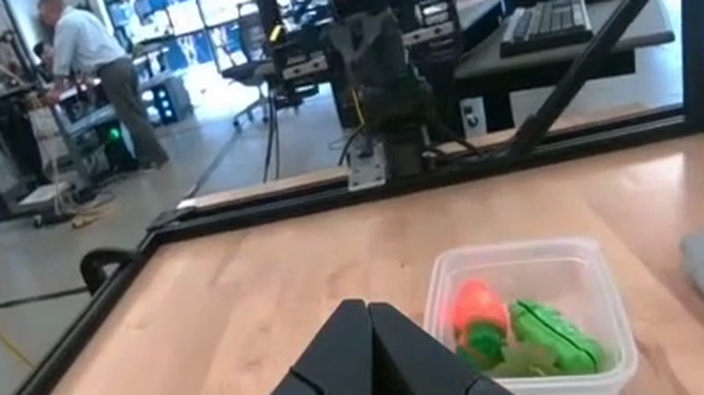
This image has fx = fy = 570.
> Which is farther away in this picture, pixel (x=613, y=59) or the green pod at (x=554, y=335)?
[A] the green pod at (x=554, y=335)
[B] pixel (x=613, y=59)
B
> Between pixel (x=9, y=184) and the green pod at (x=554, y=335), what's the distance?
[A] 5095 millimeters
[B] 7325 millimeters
A
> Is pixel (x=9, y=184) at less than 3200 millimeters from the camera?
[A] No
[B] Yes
A
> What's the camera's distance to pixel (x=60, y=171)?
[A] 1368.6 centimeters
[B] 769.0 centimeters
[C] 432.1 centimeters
C
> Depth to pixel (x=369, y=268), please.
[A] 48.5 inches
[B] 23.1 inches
B
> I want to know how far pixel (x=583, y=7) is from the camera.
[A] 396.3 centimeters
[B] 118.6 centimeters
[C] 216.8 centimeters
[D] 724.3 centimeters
B
